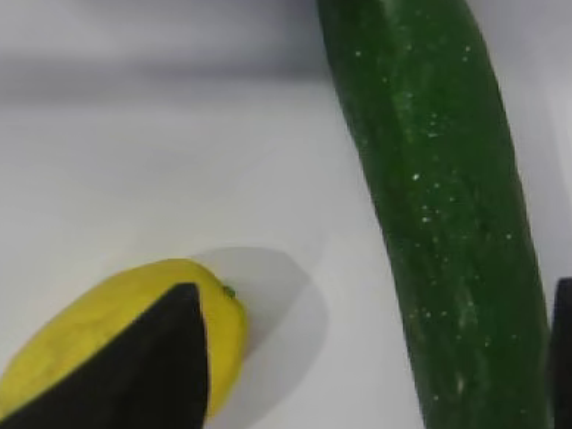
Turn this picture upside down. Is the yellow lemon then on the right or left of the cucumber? Right.
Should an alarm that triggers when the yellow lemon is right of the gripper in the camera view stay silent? Yes.
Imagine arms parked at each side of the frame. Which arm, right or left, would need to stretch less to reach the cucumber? Right.
